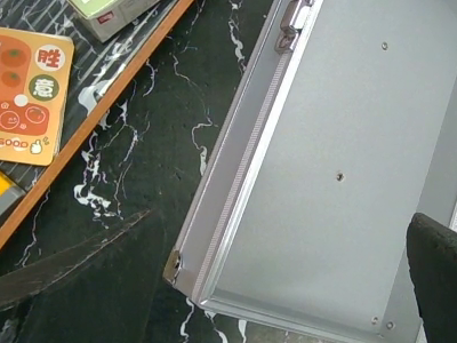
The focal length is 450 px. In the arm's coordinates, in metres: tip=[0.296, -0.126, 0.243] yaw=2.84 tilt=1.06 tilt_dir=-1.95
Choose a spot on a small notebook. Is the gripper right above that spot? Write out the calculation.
Small notebook: pixel (11, 77)
Spot straight below the gripper: (264, 231)
Error right in the picture ≈ -0.192 m
Error up in the picture ≈ 0.122 m
Picture right, in the arm's axes = (cos(yaw), sin(yaw)) = (cos(2.84), sin(2.84)) = (-0.955, 0.297)
Picture up, in the arm's axes = (-sin(yaw), cos(yaw)) = (-0.297, -0.955)
Move = error right × picture right + error up × picture up = -0.192 × (-0.955, 0.297) + 0.122 × (-0.297, -0.955) = (0.147, -0.174) m
Target = tip + move = (0.296, -0.126) + (0.147, -0.174) = (0.443, -0.300) m
Length of the move = √(0.147² + (-0.174)²) = 0.228 m
Lined up (within 0.02 m)? 0.228 ≥ 0.02, so no
